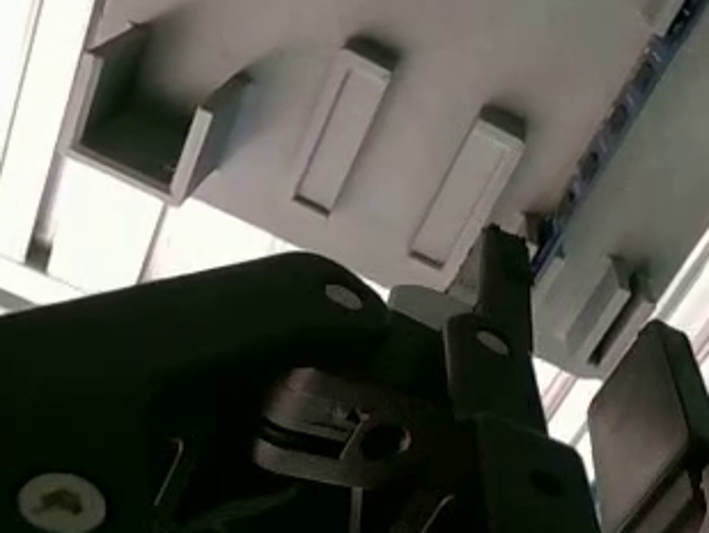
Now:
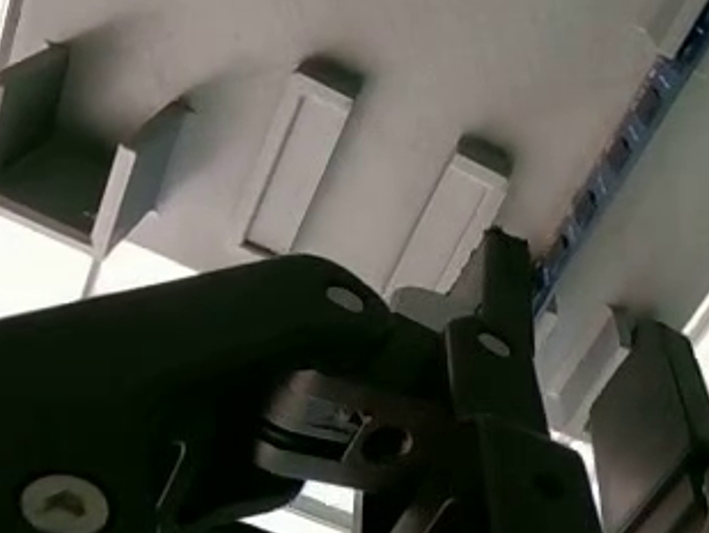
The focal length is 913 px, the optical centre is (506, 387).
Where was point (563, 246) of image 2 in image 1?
[569, 200]
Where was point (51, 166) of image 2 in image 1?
[132, 128]
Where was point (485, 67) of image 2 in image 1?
[504, 46]
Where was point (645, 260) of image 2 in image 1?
[641, 216]
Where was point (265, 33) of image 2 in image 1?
[316, 15]
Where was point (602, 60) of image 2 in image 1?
[604, 40]
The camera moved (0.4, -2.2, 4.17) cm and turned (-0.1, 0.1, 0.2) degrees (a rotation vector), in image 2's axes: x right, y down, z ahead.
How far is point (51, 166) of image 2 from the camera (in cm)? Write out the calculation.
Match in image 1: (132, 128)
Lens distortion: small
Without the rotation = (132, 128) rotated by (0.1, -0.1, -0.2) degrees = (129, 127)
Parallax in x = 129 - 51 = 78 px
Pixels from centre = 129 - 506 = -377 px
Depth = (focal length × move right - pixels from centre × move ahead) / parallax = (913 × 0.4 - (-377) × 4.17) / 78 = (365.2 - (-1572.09)) / 78 = 1937.29 / 78 = 24.8 cm
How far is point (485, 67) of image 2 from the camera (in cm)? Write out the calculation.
Match in image 1: (504, 46)
Lens distortion: small
Without the rotation = (504, 46) rotated by (0.1, -0.1, -0.2) degrees = (501, 44)
Parallax in y = 44 - 67 = -23 px
Pixels from centre = 44 - 387 = -343 px
Depth = (focal length × move down - pixels from centre × move ahead) / parallax = (913 × (-2.2) - (-343) × 4.17) / (-23) = (-2008.6 - (-1430.31)) / (-23) = -578.29 / (-23) = 25.1 cm
